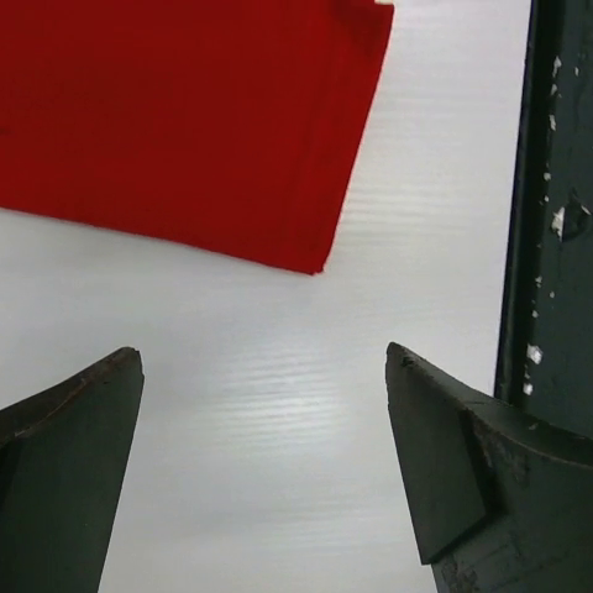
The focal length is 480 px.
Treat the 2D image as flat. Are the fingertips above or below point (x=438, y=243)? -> below
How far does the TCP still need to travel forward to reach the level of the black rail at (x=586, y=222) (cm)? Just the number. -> 8.9
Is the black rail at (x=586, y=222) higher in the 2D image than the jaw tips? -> yes
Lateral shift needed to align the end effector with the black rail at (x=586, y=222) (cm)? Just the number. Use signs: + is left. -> -15.0
